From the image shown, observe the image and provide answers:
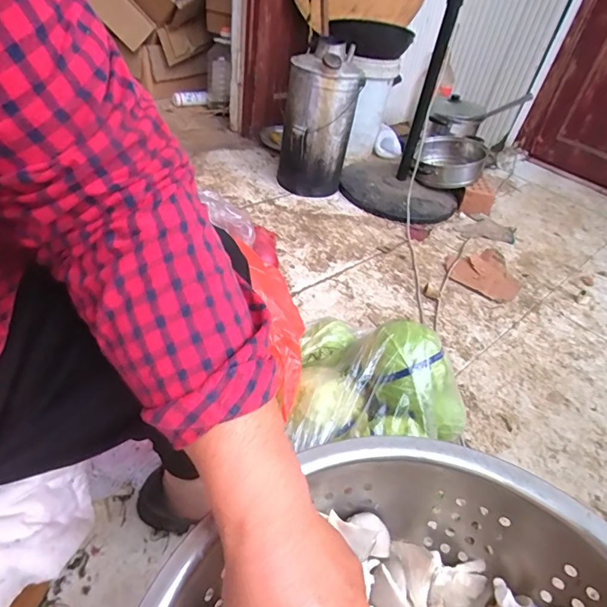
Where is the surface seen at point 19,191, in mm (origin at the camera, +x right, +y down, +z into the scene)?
(-138, -54, 209)

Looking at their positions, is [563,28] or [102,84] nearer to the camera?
[102,84]

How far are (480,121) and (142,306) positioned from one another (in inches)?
63.69

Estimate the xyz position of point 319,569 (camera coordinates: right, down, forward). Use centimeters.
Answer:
(0.8, 14.2, 22.8)

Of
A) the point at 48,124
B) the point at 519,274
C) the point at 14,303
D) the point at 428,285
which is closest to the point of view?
the point at 48,124

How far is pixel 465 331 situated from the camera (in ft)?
3.32

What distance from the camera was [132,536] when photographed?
59.4cm

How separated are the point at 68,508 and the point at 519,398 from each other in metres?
0.81

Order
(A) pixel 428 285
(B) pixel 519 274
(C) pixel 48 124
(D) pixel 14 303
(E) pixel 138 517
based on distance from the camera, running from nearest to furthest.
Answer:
(C) pixel 48 124
(D) pixel 14 303
(E) pixel 138 517
(A) pixel 428 285
(B) pixel 519 274

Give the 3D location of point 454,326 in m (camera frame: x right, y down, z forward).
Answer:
(0.360, 0.055, 1.021)

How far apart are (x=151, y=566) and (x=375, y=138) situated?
1.45 m

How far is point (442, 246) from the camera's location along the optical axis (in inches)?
50.08

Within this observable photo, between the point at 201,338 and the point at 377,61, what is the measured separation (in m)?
1.37

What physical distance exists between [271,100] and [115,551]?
1434 mm

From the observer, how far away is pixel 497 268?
47.11 inches

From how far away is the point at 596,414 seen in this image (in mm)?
863

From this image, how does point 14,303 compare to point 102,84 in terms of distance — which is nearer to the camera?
point 102,84

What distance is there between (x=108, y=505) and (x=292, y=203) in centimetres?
96.2

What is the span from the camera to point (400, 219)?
131.5cm

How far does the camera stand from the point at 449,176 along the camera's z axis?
1.41 metres

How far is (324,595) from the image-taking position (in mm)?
223

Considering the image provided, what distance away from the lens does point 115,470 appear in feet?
1.83

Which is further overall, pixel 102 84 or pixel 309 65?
pixel 309 65
